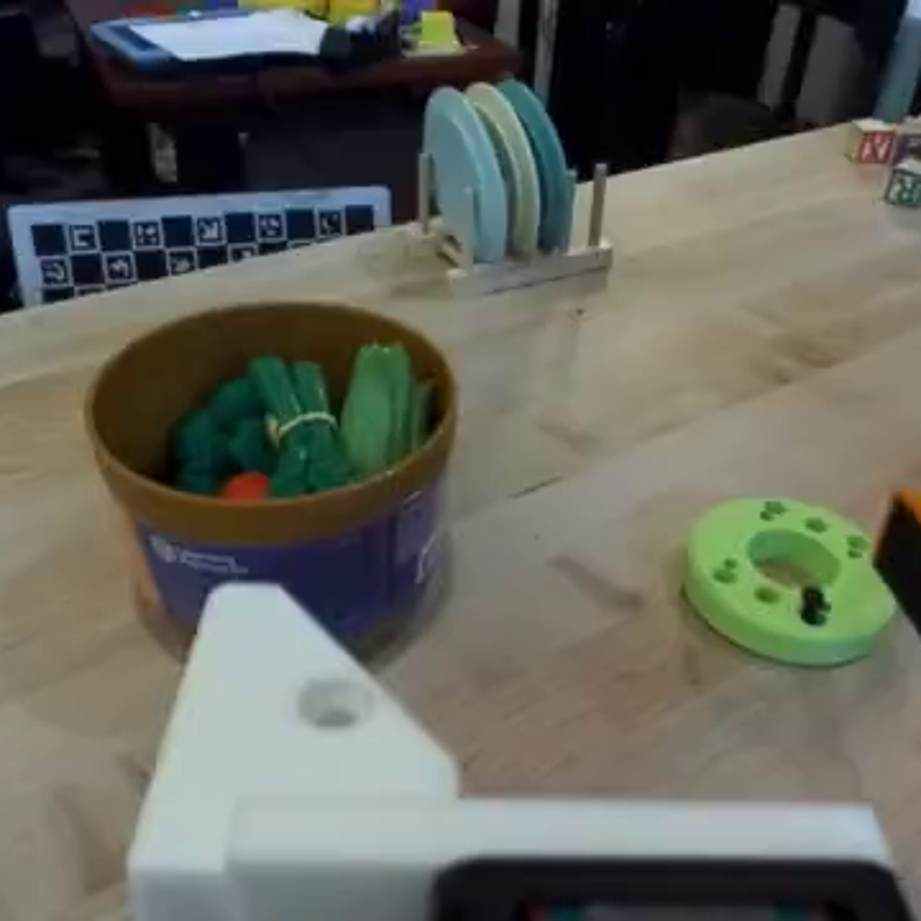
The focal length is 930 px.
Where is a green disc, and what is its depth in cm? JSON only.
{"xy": [784, 587], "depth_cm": 40.7}
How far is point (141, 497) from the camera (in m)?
0.304
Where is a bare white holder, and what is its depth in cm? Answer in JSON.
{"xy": [477, 280], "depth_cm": 62.7}
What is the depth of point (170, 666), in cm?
36.4
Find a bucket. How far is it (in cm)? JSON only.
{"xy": [341, 546], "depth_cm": 31.2}
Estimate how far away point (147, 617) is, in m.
0.384
